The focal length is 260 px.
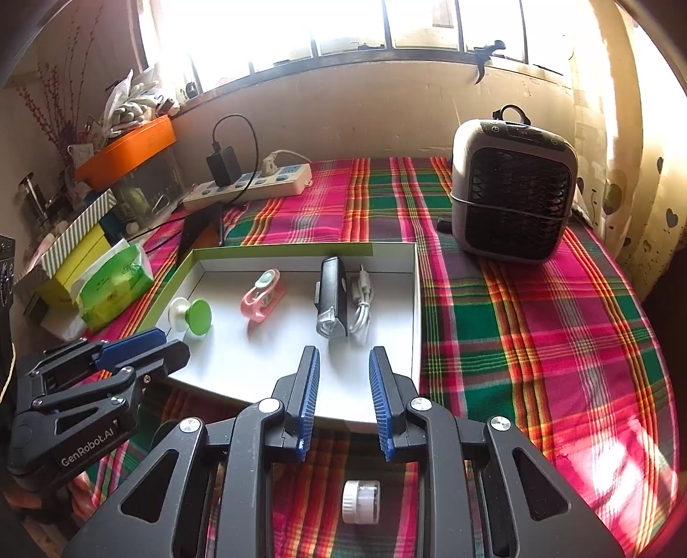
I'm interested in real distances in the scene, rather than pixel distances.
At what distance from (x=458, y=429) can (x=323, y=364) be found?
0.426 feet

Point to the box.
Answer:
(415, 300)

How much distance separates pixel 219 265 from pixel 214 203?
213 millimetres

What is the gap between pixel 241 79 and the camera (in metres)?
0.390

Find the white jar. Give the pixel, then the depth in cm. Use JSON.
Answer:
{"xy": [362, 501], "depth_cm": 10.1}

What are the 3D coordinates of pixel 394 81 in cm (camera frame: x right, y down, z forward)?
(9.7, -37.9, 37.0)

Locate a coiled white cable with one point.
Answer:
(362, 307)

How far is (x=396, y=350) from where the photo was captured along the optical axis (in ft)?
0.609

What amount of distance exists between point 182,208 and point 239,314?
0.396 meters

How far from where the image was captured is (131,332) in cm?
24.5

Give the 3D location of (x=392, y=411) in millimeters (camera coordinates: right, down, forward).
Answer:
(16, 39, 75)

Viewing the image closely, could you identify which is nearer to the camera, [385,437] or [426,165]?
[385,437]

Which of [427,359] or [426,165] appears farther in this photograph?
[426,165]

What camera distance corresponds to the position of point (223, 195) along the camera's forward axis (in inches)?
16.09

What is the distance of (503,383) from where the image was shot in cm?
15.1

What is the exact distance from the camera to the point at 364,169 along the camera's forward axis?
427mm

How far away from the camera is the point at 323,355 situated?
0.193 metres

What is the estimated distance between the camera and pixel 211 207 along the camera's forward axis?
403 mm

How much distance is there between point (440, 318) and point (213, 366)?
0.193m

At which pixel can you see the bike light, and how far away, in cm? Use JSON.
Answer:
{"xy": [332, 300], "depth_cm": 19.4}

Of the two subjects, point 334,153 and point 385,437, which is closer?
point 385,437
